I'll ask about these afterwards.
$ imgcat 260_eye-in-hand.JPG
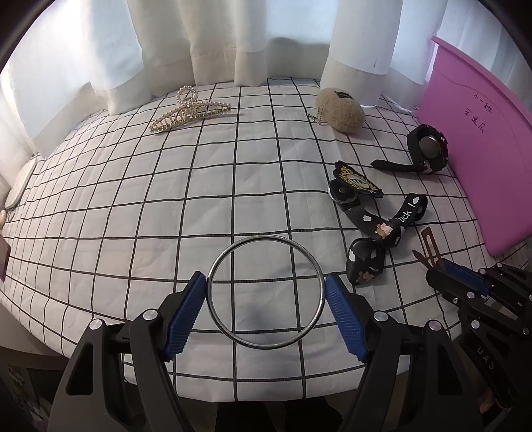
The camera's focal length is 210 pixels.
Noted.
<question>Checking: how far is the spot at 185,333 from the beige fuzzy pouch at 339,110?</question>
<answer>0.259 m.</answer>
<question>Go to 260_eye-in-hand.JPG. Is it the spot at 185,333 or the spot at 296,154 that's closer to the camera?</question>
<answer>The spot at 185,333.</answer>
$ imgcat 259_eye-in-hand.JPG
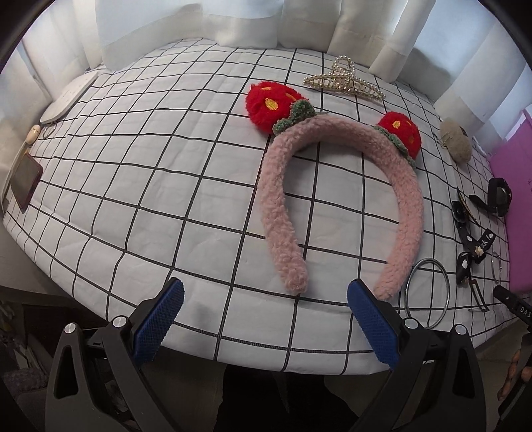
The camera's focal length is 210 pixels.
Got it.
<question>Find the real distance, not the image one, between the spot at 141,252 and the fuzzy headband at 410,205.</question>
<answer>0.229 m.</answer>
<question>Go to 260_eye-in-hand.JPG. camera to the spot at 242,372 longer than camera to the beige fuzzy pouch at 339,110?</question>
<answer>No.</answer>
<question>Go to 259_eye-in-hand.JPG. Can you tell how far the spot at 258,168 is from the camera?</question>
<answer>0.168 m.</answer>
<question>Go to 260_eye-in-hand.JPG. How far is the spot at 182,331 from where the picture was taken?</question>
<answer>0.075 m.</answer>
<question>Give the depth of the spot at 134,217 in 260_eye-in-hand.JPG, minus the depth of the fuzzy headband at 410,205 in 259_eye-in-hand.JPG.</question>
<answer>0.027 m.</answer>
